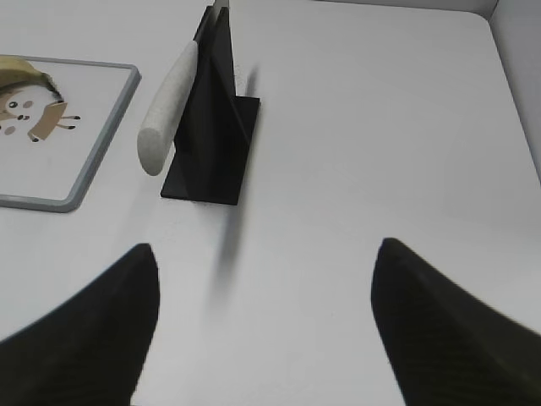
What's the camera depth reading for point (249,225) (cm)? Answer in a sentence. The depth of point (249,225) is 39.6 cm.
At what distance from the camera does the knife handle @ (164,109) appear (cm)? Answer in a sentence. The knife handle @ (164,109) lies at roughly 27.9 cm from the camera.
From the stand @ (215,127), how far is the knife handle @ (164,109) (cm)? Answer in a sentence. Measured point to point, the stand @ (215,127) and the knife handle @ (164,109) are 13.1 cm apart.
Give me the range from the camera to point (338,377). Give it in cm. Answer in a sentence. The camera is separated from point (338,377) by 31.7 cm.
quick check: point (281,300) or point (33,128) closer to cam? Answer in a sentence. Comparing how far point (281,300) and point (33,128) are from the camera, the nearer is point (281,300).
